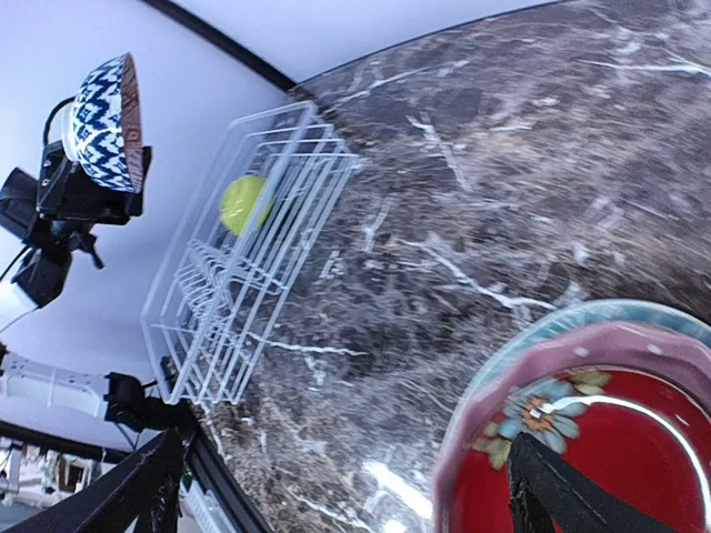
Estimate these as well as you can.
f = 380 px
- Which way should the dish rack at <223, 283> slide to reach the farther side edge of the photo, left or right?
- right
- Cropping away the half of the image without the blue-white bowl at <102, 138>, which half would be kept, left or right?
- left
- If the blue-white bowl at <102, 138> were nudged away from the picture's centre line, which way would it travel, left or right?
- left
